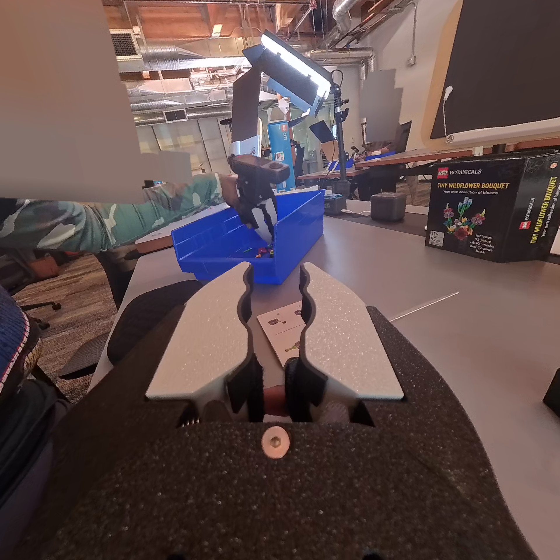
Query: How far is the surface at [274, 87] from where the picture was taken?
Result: 91.9 centimeters
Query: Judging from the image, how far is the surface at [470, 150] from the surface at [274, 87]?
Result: 123.6 centimeters
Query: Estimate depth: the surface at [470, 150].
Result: 138.9 centimeters
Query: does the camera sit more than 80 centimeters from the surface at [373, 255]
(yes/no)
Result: no
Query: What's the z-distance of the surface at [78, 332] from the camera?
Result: 186.5 centimeters
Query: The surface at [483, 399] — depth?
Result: 17.2 centimeters
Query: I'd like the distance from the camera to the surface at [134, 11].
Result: 333.0 centimeters
